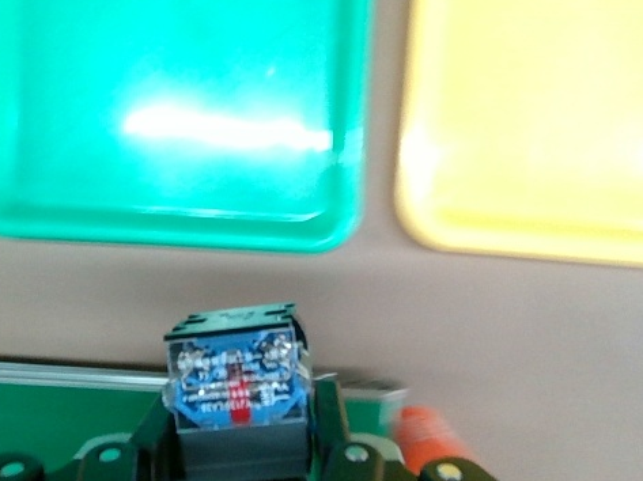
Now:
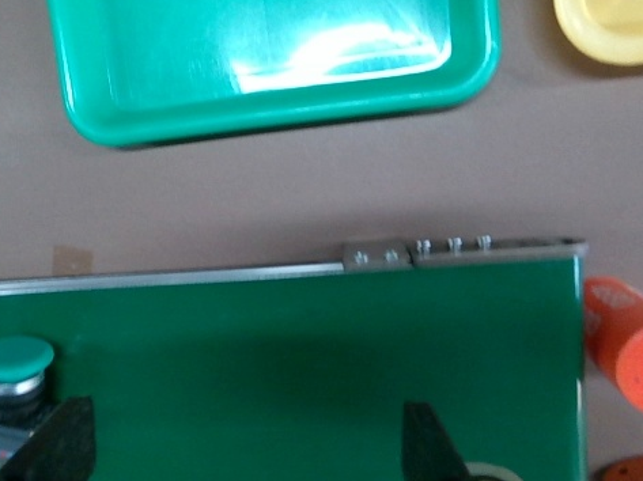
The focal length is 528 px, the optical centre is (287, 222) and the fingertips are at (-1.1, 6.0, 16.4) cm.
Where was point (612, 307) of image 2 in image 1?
[418, 436]
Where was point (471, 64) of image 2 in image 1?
[333, 226]
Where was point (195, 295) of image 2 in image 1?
[56, 397]
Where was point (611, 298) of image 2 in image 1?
[419, 427]
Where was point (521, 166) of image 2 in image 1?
[362, 308]
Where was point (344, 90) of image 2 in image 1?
[226, 226]
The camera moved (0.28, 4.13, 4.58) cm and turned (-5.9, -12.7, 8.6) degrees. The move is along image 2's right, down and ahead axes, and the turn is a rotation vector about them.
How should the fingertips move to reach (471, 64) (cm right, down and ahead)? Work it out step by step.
Same point in image 1: (333, 226)
Lens distortion: small
Without the rotation = (333, 226) rotated by (5.9, 12.7, -8.6) degrees = (451, 154)
Shift in y = 154 − 64 = 90 px
Pixels from centre = 154 − 222 = -68 px
Depth = (focal length × move down − pixels from centre × move ahead) / shift = (528 × 4.13 − (-68) × 4.58) / 90 = (2180.64 − (-311.44)) / 90 = 2492.08 / 90 = 27.7 cm
Right of the camera = (x − centre x) × depth / focal length = (471 − 287) × 27.7 / 528 = 9.7 cm
Down from the camera = (y − centre y) × depth / focal length = (64 − 222) × 27.7 / 528 = -8.3 cm
From the fingertips = (right, down, depth) − fingertips = (9.7, -8.3, 27.7) − (-1.1, 6.0, 16.4) = (10.8, -14.3, 11.3) cm
If I closed now, would that point be between the fingertips? no
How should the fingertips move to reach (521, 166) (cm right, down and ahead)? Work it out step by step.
Same point in image 1: (362, 308)
Lens distortion: small
Without the rotation = (362, 308) rotated by (5.9, 12.7, -8.6) degrees = (494, 235)
Shift in y = 235 − 166 = 69 px
Pixels from centre = 235 − 222 = 13 px
Depth = (focal length × move down − pixels from centre × move ahead) / shift = (528 × 4.13 − 13 × 4.58) / 69 = (2180.64 − 59.54) / 69 = 2121.1 / 69 = 30.7 cm
Right of the camera = (x − centre x) × depth / focal length = (521 − 287) × 30.7 / 528 = 13.6 cm
Down from the camera = (y − centre y) × depth / focal length = (166 − 222) × 30.7 / 528 = -3.3 cm
From the fingertips = (right, down, depth) − fingertips = (13.6, -3.3, 30.7) − (-1.1, 6.0, 16.4) = (14.7, -9.3, 14.3) cm
If I closed now, would that point be between the fingertips? no
